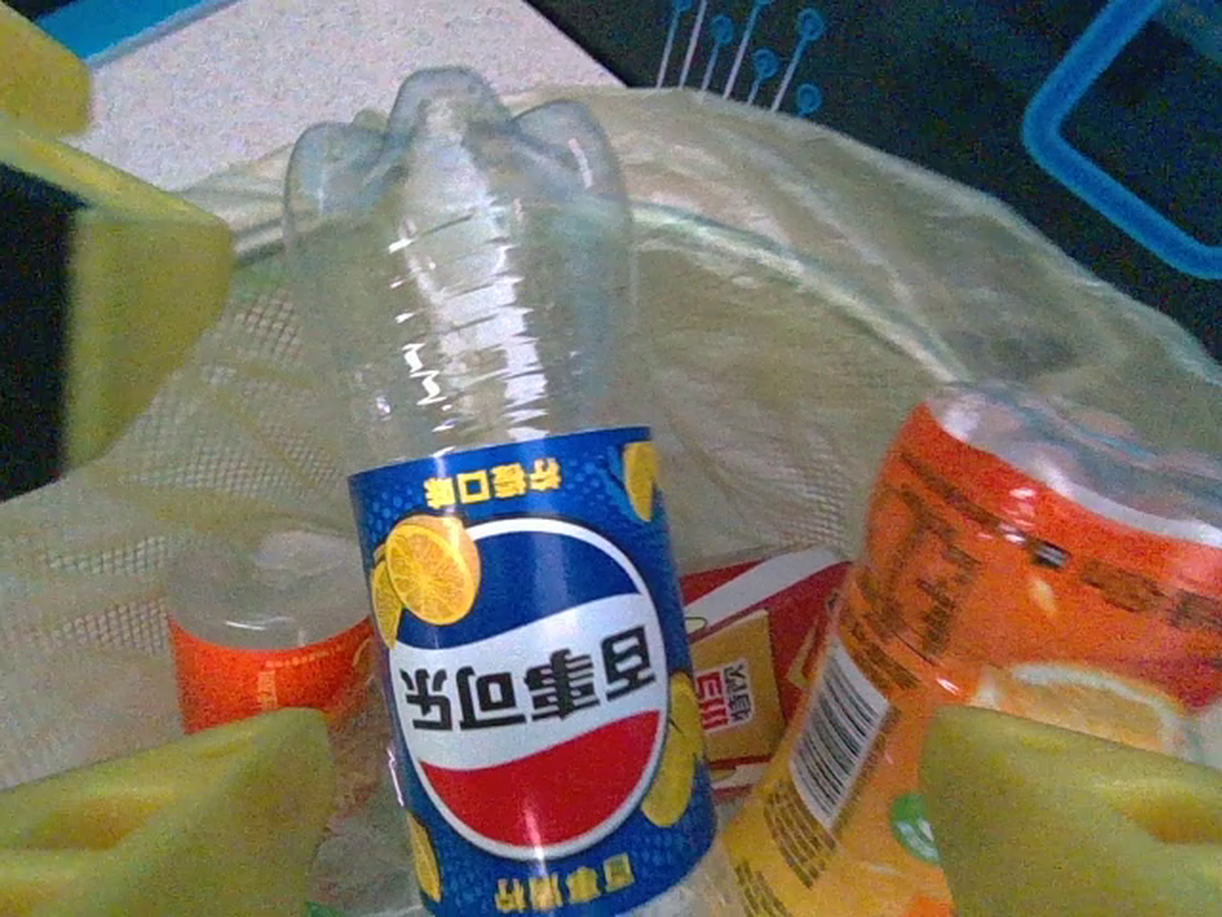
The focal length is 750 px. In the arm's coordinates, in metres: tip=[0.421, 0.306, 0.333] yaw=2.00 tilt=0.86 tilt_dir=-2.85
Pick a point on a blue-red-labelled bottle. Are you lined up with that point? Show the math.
Blue-red-labelled bottle: at (526, 633)
Where the gripper would land, going straight down: (593, 752)
Error right in the image ≈ -0.012 m
Error up in the image ≈ 0.019 m
Image right, in the arm's axes = (cos(yaw), sin(yaw)) = (cos(2.00), sin(2.00)) = (-0.416, 0.909)
Image up, in the arm's axes = (-sin(yaw), cos(yaw)) = (-0.909, -0.416)
Move = error right × image right + error up × image up = -0.012 × (-0.416, 0.909) + 0.019 × (-0.909, -0.416) = (-0.012, -0.019) m
Target = tip + move = (0.421, 0.306) + (-0.012, -0.019) = (0.409, 0.287) m
Distance to move = √((-0.012)² + (-0.019)²) = 0.022 m
Lined up (within 0.02 m)? 0.022 ≥ 0.02, so no
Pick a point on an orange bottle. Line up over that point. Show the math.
Orange bottle: at (993, 595)
Where the gripper would land, going straight down: (593, 752)
Error right in the image ≈ 0.056 m
Error up in the image ≈ 0.021 m
Image right, in the arm's axes = (cos(yaw), sin(yaw)) = (cos(2.00), sin(2.00)) = (-0.416, 0.909)
Image up, in the arm's axes = (-sin(yaw), cos(yaw)) = (-0.909, -0.416)
Move = error right × image right + error up × image up = 0.056 × (-0.416, 0.909) + 0.021 × (-0.909, -0.416) = (-0.042, 0.042) m
Target = tip + move = (0.421, 0.306) + (-0.042, 0.042) = (0.379, 0.348) m
Distance to move = √((-0.042)² + 0.042²) = 0.059 m
Lined up to begin with (within 0.02 m)? 0.059 ≥ 0.02, so no
